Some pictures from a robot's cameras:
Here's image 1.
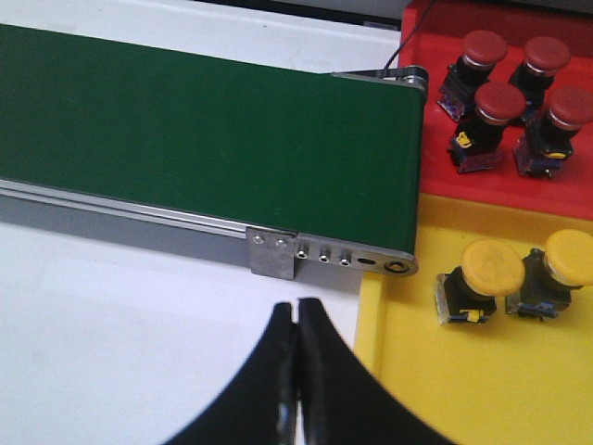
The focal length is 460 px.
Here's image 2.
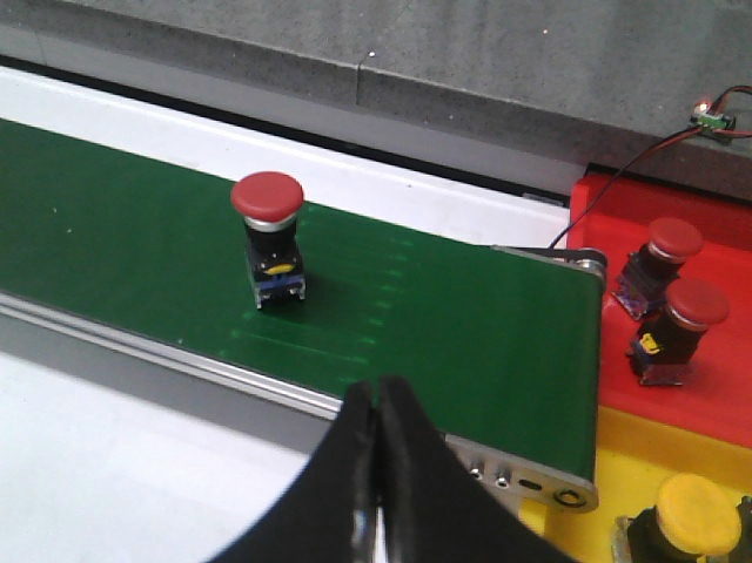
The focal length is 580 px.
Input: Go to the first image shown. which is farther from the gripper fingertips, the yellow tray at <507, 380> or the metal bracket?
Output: The yellow tray
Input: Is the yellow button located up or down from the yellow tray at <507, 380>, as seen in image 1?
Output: Up
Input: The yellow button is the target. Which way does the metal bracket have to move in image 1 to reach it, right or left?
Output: Right
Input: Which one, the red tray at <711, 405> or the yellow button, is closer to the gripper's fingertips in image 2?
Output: The yellow button
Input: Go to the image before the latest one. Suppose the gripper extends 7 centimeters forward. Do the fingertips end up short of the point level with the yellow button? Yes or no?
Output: Yes
